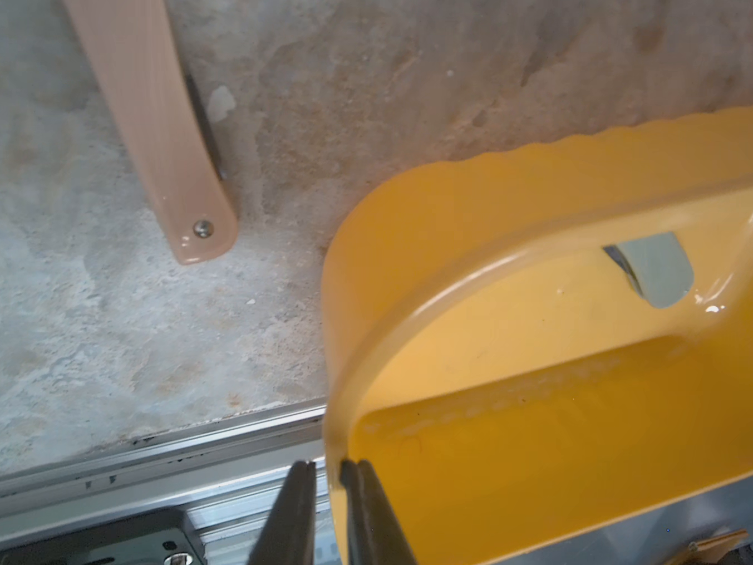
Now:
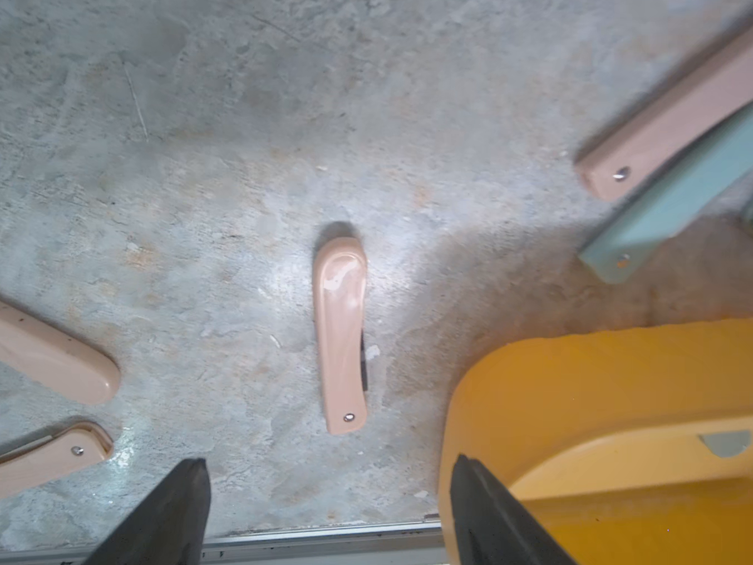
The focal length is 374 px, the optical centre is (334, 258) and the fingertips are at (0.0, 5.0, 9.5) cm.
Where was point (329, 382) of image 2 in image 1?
[139, 153]
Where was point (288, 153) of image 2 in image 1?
out of view
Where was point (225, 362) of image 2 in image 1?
out of view
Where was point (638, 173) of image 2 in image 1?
out of view
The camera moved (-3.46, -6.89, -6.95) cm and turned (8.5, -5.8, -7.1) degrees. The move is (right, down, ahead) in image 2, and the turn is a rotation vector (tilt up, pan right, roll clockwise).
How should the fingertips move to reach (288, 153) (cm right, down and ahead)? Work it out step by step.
In image 1: out of view, so can't triangulate
Depth ≈ 13.8 cm
Right of the camera ≈ -1.7 cm
Down from the camera ≈ -3.7 cm
Offset = (right, down, depth) − fingertips = (-1.7, -3.7, 13.8) − (0.0, 5.0, 9.5) = (-1.7, -8.7, 4.3) cm
Between the fingers? no
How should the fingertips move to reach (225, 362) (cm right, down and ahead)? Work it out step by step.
In image 1: out of view, so can't triangulate
Depth ≈ 17.5 cm
Right of the camera ≈ -5.0 cm
Down from the camera ≈ 4.5 cm
Offset = (right, down, depth) − fingertips = (-5.0, 4.5, 17.5) − (0.0, 5.0, 9.5) = (-5.0, -0.5, 8.0) cm
Between the fingers? no
